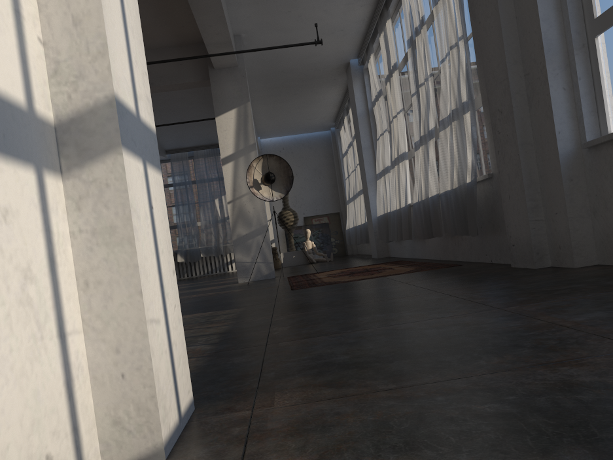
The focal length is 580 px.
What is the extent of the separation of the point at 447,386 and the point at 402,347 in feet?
1.98

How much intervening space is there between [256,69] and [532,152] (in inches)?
307

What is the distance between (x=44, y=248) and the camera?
1.12 metres

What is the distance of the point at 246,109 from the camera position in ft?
31.0

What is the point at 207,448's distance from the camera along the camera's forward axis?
1.29m

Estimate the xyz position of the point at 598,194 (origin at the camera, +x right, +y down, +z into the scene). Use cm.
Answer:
(202, -24, 395)

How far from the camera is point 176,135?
1605cm

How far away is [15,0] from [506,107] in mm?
4089

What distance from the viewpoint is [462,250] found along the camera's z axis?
666 centimetres

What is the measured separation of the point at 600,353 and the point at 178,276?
55.5 feet

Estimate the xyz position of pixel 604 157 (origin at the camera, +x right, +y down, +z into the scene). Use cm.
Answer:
(199, -49, 383)

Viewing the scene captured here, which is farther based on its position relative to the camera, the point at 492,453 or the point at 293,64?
the point at 293,64

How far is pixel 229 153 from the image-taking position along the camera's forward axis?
9.40m

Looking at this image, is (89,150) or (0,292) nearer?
(0,292)

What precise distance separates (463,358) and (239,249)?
7.72 metres

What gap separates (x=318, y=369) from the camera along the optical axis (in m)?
1.95

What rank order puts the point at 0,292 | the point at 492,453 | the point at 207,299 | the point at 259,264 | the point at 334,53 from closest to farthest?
1. the point at 0,292
2. the point at 492,453
3. the point at 207,299
4. the point at 259,264
5. the point at 334,53

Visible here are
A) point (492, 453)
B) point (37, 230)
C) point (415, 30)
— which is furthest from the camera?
point (415, 30)

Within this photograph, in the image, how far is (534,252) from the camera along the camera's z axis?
4431 millimetres

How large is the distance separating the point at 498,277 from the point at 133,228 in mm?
3398

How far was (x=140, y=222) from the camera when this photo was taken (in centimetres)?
134

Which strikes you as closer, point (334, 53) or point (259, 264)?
point (259, 264)

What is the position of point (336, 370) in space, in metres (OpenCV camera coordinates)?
(0.10, 0.46, 1.88)
